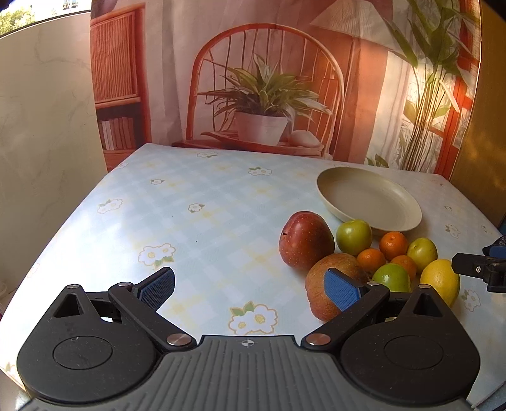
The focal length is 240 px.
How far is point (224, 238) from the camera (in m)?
0.30
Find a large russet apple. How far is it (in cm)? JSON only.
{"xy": [306, 239], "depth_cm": 22.9}
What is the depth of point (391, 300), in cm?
8.2
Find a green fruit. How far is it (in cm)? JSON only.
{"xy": [354, 236], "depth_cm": 25.3}
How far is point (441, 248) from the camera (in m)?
0.30
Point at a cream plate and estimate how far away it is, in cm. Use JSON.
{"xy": [352, 193], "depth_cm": 40.3}
